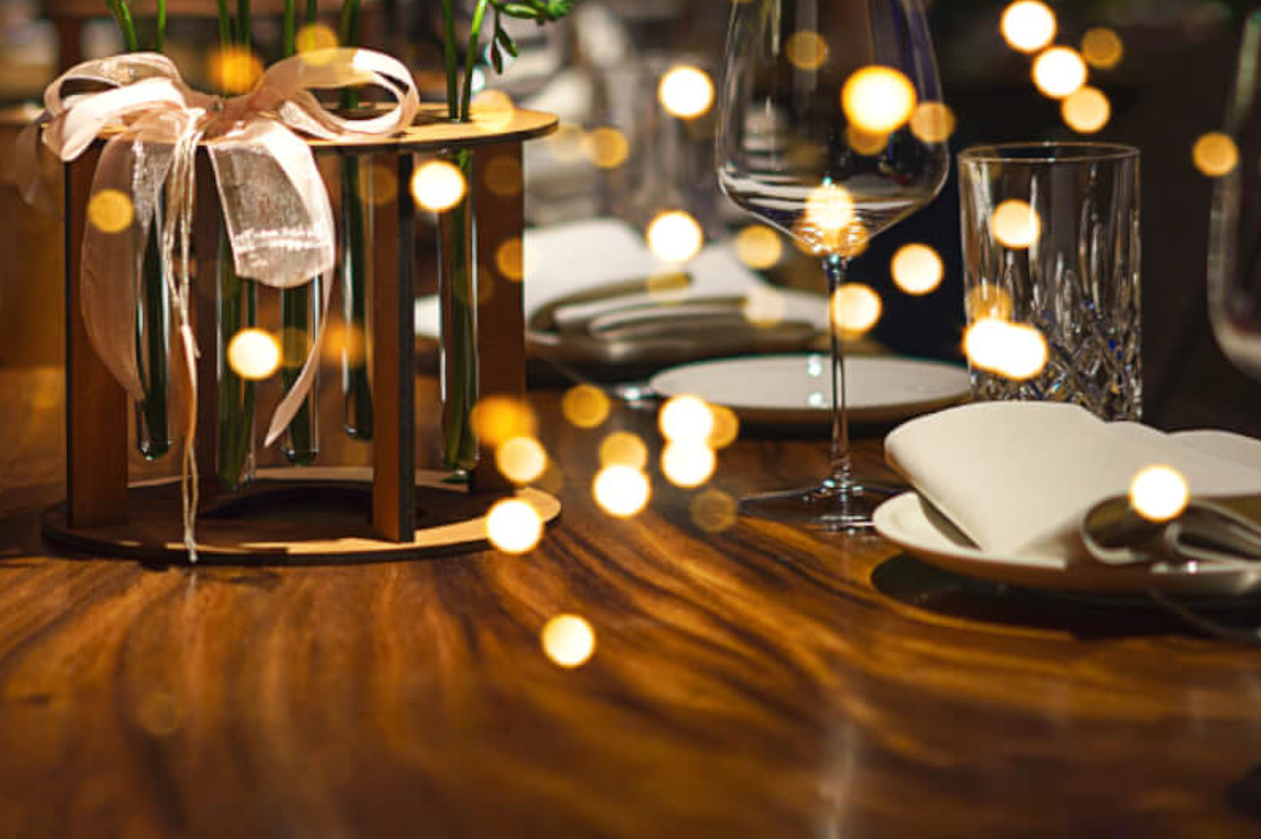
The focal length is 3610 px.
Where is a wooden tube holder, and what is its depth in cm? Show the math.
Pixel: (279, 488)
Edges: (102, 554), (553, 124)
Size in pixels = sqrt((553 - 102)^2 + (554 - 124)^2) = 623 px
True size ≈ 22.5 cm
Distance from the camera = focal length * true size / size in pixels = 3610 * 22.5 / 623 = 130.4 cm
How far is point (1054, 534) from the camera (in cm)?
118.5
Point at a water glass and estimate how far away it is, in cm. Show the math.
Pixel: (1052, 273)
Edges: (1040, 144), (1063, 399)
Size in pixels = sqrt((1063 - 1040)^2 + (399 - 144)^2) = 256 px
True size ≈ 9.6 cm
Distance from the camera = focal length * true size / size in pixels = 3610 * 9.6 / 256 = 135.4 cm
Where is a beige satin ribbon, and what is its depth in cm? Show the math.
Pixel: (165, 186)
Edges: (118, 377), (285, 57)
Size in pixels = sqrt((285 - 118)^2 + (377 - 57)^2) = 361 px
True size ≈ 12.7 cm
Distance from the camera = focal length * true size / size in pixels = 3610 * 12.7 / 361 = 127.0 cm
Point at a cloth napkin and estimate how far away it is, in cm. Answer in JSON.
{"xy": [1093, 477], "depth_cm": 121.0}
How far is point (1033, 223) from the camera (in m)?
1.347
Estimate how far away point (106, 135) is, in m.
1.276
